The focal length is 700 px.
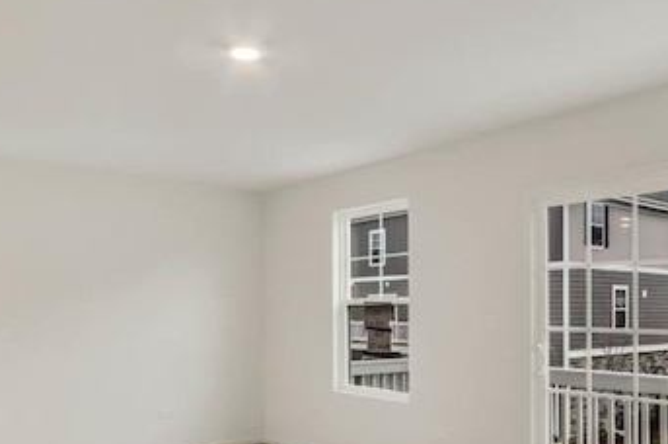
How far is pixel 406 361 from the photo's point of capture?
5898 mm

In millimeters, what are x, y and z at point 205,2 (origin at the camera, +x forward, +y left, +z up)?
(2881, 508, 858)

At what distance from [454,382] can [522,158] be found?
1.64 meters

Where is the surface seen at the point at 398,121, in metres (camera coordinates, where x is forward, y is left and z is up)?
(4.57, -0.42, 0.63)

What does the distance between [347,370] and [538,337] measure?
222 cm

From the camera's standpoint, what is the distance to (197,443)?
21.1 feet

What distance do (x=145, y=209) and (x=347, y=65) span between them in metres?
3.40

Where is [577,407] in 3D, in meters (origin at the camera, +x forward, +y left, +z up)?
(4.26, -1.53, -1.17)

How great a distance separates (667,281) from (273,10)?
257 centimetres

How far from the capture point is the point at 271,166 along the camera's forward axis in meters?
5.90

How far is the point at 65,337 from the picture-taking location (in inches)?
229

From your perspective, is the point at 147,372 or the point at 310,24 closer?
the point at 310,24

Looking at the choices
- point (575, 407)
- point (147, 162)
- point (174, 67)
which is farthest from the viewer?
point (147, 162)

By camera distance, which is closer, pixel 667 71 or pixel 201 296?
pixel 667 71

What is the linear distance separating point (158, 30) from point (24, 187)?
3207mm

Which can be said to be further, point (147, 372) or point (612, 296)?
point (147, 372)

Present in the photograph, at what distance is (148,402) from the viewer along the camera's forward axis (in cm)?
620

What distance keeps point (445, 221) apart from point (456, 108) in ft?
3.61

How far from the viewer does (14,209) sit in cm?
570

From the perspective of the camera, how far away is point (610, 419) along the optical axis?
4132 mm

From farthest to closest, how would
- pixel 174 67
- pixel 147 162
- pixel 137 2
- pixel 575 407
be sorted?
1. pixel 147 162
2. pixel 575 407
3. pixel 174 67
4. pixel 137 2

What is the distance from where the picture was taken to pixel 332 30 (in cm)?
314

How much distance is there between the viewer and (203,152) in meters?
5.44
